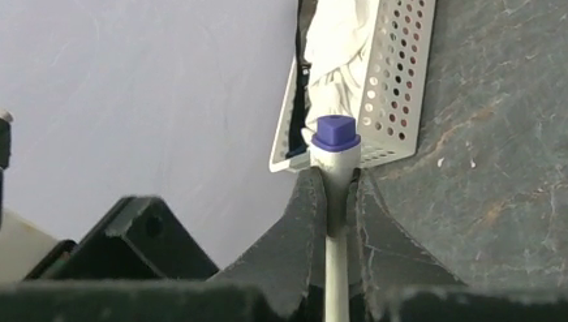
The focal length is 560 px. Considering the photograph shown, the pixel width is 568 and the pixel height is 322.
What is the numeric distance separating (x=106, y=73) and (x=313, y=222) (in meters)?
0.622

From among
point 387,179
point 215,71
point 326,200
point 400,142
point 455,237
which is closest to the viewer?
point 326,200

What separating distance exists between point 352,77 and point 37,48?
352mm

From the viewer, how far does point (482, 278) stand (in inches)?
17.68

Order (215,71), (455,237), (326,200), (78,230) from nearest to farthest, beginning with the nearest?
(326,200), (455,237), (78,230), (215,71)

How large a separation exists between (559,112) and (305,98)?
36.5cm

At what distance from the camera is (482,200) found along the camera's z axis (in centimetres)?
47.4

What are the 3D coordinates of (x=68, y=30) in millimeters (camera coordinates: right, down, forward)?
(-245, -150, 663)

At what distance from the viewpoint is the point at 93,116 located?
671 mm

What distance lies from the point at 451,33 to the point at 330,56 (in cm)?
13.8

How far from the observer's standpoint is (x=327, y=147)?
0.440ft

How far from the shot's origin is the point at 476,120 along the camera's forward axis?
0.511m

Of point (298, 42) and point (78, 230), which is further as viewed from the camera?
point (298, 42)

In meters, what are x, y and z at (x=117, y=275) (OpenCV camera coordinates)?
(-0.055, 0.038, 0.201)

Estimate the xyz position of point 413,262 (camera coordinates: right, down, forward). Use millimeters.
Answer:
(20, 15, 84)

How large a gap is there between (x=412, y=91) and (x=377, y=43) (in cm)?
6.5

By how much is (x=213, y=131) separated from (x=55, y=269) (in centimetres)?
53.7

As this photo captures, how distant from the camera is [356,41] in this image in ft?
1.962

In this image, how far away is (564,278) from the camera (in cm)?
38.0

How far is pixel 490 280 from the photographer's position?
0.441 m

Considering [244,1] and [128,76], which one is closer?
[128,76]

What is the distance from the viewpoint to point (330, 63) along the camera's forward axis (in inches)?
24.88

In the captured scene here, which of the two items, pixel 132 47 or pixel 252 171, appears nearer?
pixel 132 47
